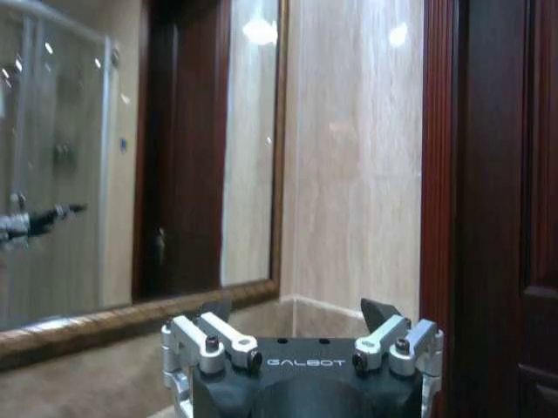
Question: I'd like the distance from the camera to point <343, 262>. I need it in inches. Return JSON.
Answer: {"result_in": 31.9}

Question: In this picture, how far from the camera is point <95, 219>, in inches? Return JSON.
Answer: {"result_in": 71.7}

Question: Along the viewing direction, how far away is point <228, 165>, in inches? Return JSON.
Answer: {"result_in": 44.8}

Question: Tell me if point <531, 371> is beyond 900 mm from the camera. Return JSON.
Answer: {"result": false}

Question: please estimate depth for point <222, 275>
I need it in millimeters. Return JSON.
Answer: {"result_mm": 1113}

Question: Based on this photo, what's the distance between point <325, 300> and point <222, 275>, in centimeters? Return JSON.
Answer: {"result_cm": 45.1}

